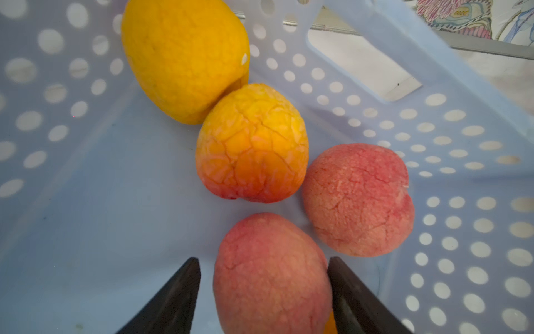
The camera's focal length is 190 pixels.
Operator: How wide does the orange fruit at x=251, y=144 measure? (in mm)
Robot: about 54 mm
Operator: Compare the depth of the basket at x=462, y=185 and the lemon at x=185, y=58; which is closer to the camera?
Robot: the lemon
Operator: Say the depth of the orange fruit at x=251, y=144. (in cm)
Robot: about 8.0 cm
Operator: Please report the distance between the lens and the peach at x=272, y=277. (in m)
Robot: about 0.078 m
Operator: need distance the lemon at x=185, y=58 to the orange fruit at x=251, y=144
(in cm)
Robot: about 4.3 cm
